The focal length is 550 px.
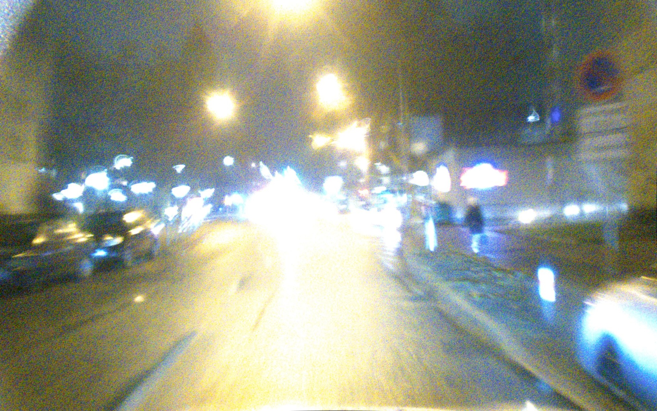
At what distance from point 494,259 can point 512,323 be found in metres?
7.07

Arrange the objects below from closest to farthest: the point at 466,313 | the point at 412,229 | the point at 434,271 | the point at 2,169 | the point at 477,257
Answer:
1. the point at 466,313
2. the point at 434,271
3. the point at 477,257
4. the point at 412,229
5. the point at 2,169

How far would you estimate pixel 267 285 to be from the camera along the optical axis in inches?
412

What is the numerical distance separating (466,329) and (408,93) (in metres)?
39.7

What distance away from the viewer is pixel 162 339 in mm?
6229

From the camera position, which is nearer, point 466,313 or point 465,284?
point 466,313

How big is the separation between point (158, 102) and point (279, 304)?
164 ft

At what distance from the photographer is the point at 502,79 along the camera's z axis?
6.74 m

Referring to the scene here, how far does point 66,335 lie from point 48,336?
33 cm

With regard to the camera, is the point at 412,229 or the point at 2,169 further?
the point at 2,169

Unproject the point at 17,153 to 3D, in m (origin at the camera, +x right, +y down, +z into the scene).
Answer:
(-21.95, -3.24, 38.32)

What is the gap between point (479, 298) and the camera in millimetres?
8100

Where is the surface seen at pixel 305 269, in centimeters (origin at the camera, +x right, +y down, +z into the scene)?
(-65, 147, 1275)

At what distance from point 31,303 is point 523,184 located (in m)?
29.0

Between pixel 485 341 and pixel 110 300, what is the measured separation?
582 centimetres

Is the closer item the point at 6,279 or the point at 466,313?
the point at 466,313

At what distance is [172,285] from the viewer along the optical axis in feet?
33.9

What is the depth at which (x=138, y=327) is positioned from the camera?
6765mm

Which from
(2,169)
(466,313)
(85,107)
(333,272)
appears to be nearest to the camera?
(466,313)

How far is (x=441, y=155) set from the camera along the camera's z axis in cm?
1660

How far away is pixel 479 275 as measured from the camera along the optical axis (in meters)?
10.8

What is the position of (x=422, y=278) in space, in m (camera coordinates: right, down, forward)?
(1.81, 1.48, 11.22)

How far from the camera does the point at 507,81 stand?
6.71 metres
